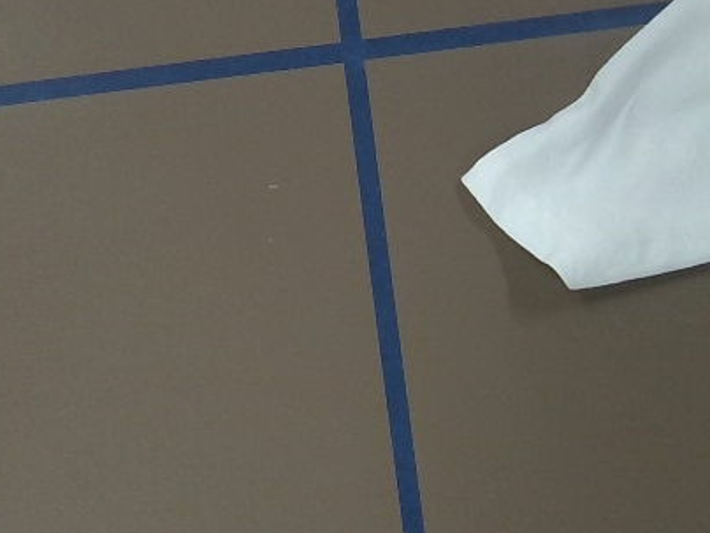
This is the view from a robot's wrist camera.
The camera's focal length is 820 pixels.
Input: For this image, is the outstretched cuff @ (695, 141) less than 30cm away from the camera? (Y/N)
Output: N
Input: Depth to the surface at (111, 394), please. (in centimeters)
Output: about 38.3cm
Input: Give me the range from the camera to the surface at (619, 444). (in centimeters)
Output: about 38.3cm
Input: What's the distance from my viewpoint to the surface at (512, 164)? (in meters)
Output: about 0.384m
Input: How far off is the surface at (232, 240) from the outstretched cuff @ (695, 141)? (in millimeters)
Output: about 222mm
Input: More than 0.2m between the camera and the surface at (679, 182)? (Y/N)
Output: Y
